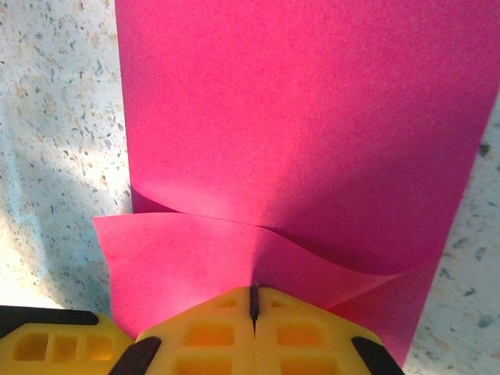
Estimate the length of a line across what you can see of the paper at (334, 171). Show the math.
Physical size ≈ 9.6 cm
Opposite edges: (128, 152), (465, 184)
Size in the image = √((465 - 128)² + (184 - 152)²) = 339 px
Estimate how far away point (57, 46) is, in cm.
10.8
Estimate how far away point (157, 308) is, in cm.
11.6
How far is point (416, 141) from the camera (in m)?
0.062
